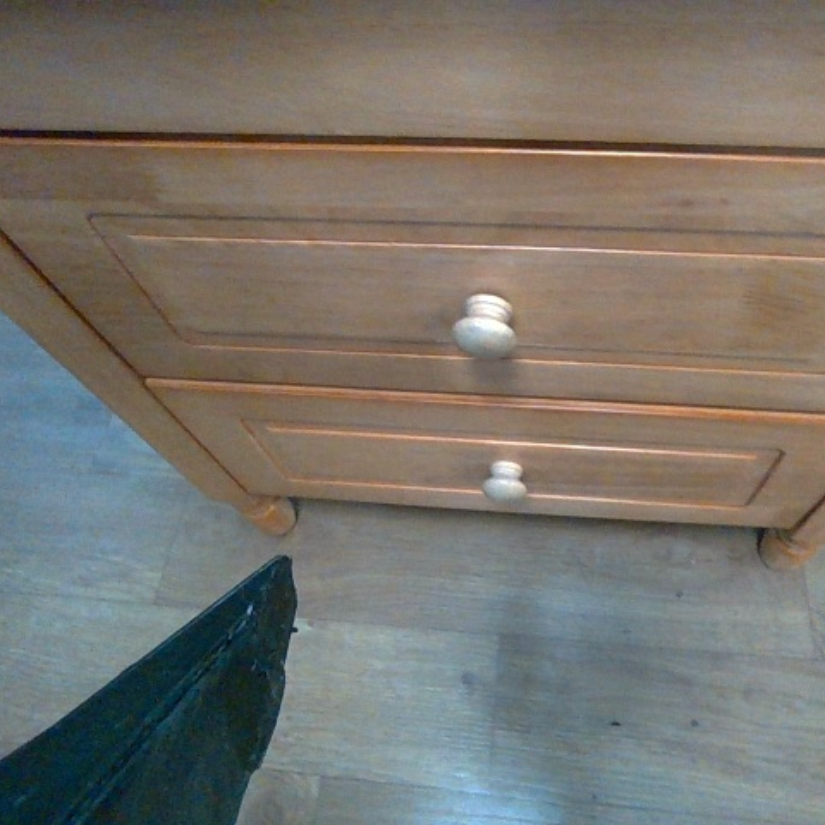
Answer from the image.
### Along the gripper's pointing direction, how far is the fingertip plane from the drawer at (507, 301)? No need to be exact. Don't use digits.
one hundred seventy-six millimetres

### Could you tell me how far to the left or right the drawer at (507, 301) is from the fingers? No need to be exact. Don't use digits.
left: nine millimetres

